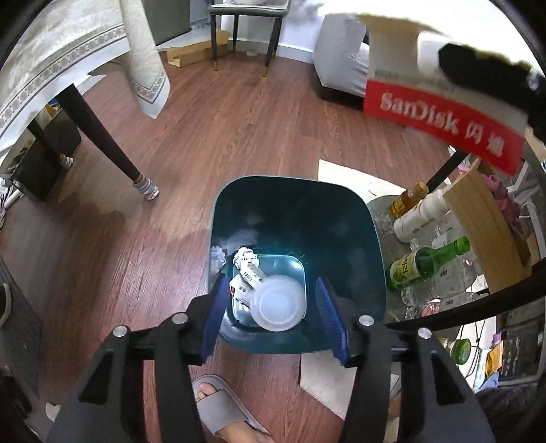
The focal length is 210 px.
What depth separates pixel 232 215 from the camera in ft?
1.080

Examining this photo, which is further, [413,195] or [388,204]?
[388,204]

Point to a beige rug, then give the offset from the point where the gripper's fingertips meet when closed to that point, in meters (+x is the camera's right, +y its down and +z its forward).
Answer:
(345, 177), offset (0.258, -0.202, 0.556)

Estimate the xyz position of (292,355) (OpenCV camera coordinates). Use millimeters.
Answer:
(50, 308, 425)

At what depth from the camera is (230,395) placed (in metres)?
0.345

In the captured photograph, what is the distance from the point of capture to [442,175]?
1.155ft

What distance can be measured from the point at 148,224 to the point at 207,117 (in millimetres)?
495

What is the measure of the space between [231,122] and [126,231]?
55.0 cm

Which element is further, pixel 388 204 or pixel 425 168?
pixel 425 168

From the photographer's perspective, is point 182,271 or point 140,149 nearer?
point 182,271

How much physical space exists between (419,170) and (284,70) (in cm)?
97.4

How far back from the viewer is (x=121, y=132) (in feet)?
2.143

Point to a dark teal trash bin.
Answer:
(345, 218)

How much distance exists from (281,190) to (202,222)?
310 millimetres

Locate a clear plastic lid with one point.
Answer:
(278, 303)

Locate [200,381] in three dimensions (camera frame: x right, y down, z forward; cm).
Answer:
(-16.0, 35.1, 35.6)

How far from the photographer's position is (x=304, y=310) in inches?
17.77

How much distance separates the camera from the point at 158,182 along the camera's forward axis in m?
0.575

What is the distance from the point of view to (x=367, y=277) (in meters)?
0.283

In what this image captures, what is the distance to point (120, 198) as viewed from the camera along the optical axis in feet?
1.740
